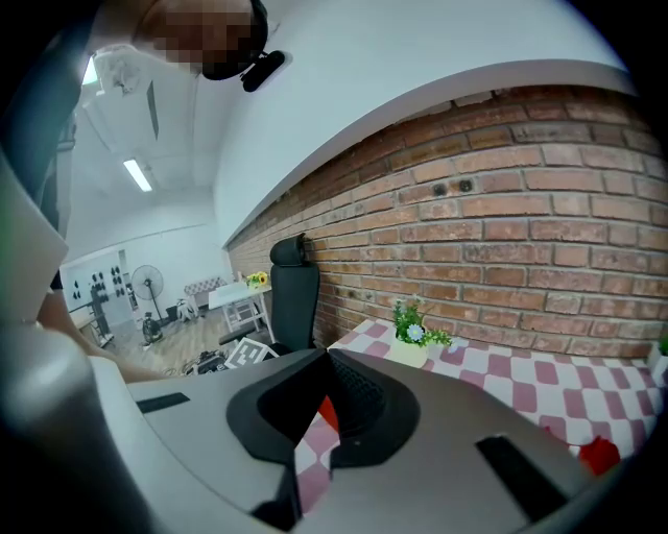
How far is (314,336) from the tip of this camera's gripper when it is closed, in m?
1.07

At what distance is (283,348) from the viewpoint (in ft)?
3.14

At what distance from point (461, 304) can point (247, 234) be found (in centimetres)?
204.7

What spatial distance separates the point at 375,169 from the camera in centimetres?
47.2

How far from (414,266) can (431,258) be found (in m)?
0.06

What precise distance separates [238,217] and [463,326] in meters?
1.84

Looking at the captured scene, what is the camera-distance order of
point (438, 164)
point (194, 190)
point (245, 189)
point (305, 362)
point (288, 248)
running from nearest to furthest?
point (305, 362)
point (438, 164)
point (288, 248)
point (245, 189)
point (194, 190)

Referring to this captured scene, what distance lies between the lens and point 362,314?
2.263ft

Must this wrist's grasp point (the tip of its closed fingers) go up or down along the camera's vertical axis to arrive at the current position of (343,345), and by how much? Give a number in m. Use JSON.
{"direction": "down", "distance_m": 0.190}

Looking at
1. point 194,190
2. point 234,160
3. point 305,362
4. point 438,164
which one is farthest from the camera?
point 194,190

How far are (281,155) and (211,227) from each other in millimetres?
3600

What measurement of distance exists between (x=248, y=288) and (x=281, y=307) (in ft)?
2.30

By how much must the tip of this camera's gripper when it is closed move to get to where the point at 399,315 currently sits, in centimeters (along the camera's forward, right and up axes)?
(26.7, 18.4, -5.5)

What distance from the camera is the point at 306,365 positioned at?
8.8cm

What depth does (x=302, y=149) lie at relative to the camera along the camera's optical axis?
0.51 m

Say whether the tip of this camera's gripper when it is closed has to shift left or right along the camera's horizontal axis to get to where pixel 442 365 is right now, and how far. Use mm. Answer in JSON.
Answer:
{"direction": "right", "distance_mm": 299}

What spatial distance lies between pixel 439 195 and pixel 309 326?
0.72m

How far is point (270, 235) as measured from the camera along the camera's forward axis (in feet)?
4.04

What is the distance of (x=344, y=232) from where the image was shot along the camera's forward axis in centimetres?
65.2

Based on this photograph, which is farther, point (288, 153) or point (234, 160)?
point (234, 160)

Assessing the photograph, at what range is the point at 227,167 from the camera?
1515mm

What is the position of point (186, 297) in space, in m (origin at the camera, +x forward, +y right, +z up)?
(2.661, -3.062, -0.532)

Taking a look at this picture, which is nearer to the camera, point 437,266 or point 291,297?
point 437,266

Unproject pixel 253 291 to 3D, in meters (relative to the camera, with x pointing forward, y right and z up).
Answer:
(1.352, -0.697, -0.171)

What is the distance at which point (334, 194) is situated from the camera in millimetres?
637

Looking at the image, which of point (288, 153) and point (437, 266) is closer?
point (437, 266)

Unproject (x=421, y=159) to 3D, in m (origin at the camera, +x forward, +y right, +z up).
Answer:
(0.358, 0.265, 0.330)
